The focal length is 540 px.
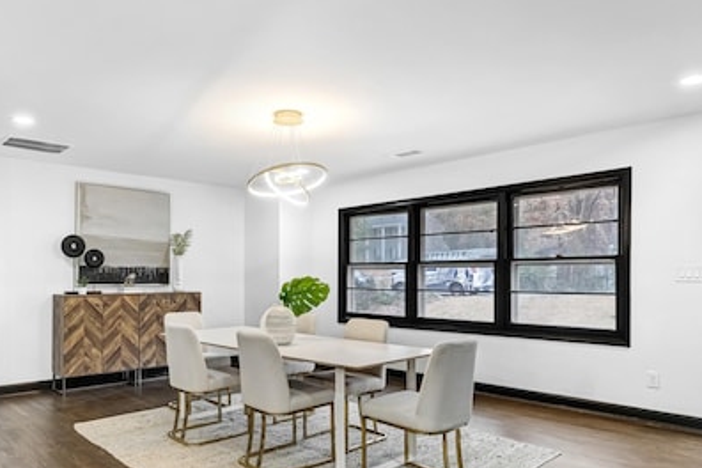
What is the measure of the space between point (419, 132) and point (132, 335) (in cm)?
364

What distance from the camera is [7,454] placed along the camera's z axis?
11.0ft

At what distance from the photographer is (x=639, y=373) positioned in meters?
4.70

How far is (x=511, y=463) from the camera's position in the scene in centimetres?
356

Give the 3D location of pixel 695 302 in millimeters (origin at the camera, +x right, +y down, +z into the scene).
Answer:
(2599, 536, 4470)

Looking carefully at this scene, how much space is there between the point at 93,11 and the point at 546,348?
15.1 feet

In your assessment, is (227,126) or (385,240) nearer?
(227,126)

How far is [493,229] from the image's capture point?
574 cm

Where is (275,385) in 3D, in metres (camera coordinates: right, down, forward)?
(-0.45, 0.91, 3.17)

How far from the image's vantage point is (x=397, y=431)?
4209 millimetres

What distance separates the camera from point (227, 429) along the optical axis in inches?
161

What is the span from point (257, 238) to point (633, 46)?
5032mm

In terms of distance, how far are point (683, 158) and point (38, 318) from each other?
240 inches

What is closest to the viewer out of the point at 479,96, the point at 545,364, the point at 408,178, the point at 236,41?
the point at 236,41

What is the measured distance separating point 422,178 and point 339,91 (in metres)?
2.78

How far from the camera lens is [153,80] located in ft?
10.9

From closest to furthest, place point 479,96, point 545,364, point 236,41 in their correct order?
point 236,41 < point 479,96 < point 545,364

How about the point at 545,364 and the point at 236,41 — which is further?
the point at 545,364

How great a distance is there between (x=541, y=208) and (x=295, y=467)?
3.47 metres

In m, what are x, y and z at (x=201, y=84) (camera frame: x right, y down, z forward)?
(-0.95, -0.93, 3.38)

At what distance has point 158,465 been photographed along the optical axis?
327cm

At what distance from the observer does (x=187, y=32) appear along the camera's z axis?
2694 millimetres

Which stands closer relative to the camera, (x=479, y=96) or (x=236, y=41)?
(x=236, y=41)
